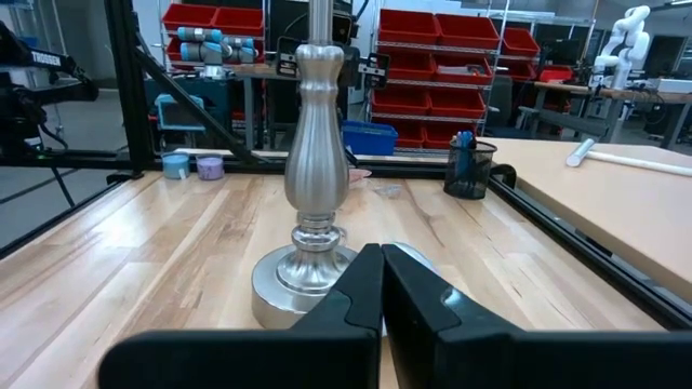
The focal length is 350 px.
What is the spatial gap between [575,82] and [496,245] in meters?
3.654

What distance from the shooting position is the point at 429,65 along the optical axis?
10.985ft

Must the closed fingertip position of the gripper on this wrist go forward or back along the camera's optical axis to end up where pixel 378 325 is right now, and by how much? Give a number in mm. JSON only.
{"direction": "back", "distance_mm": 50}

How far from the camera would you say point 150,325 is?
1.053ft

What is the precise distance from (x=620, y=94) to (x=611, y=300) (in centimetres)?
311.0

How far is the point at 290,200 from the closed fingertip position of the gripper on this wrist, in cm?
22.0

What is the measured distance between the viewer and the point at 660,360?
0.034 m

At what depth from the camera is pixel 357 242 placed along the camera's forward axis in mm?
488

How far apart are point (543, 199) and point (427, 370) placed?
2.375 ft

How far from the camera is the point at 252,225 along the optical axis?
52.0 cm

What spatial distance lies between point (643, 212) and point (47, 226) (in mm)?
965

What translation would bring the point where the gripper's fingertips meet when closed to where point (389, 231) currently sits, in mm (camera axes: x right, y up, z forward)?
(52, -34, 414)

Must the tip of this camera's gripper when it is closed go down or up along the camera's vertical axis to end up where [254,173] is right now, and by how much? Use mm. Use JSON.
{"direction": "up", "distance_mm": 67}

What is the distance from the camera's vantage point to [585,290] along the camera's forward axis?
0.409 metres

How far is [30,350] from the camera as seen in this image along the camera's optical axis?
28.8cm

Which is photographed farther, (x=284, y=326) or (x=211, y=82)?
(x=211, y=82)

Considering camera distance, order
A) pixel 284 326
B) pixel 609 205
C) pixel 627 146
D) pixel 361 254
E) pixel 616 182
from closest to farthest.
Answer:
pixel 361 254 → pixel 284 326 → pixel 609 205 → pixel 616 182 → pixel 627 146

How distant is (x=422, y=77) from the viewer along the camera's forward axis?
11.007ft

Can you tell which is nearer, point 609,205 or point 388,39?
point 609,205

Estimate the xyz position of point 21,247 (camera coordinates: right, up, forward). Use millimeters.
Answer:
(-407, -64, 429)

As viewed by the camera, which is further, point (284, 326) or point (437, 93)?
point (437, 93)

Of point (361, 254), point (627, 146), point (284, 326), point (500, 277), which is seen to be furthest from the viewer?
point (627, 146)

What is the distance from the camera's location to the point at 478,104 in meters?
3.484

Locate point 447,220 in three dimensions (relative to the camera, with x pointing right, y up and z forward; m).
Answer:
(0.162, -0.040, 0.569)

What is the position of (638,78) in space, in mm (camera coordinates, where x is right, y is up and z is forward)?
(2387, 972, 2833)

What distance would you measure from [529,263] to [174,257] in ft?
1.494

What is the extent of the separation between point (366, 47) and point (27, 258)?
353.6cm
